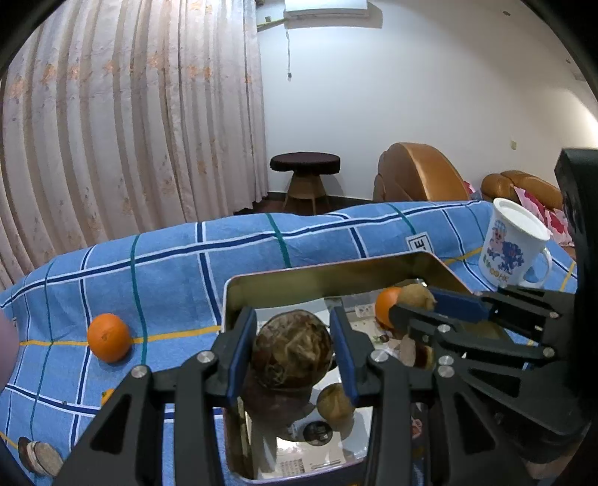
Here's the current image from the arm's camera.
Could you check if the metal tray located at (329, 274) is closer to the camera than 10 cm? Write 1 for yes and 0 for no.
0
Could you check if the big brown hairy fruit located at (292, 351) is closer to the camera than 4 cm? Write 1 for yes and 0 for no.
0
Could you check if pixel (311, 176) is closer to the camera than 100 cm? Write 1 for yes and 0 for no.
0
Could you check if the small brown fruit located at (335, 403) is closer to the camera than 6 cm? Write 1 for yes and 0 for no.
0
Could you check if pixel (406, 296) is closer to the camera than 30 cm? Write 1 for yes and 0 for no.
1
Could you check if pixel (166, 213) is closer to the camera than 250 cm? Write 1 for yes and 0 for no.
1
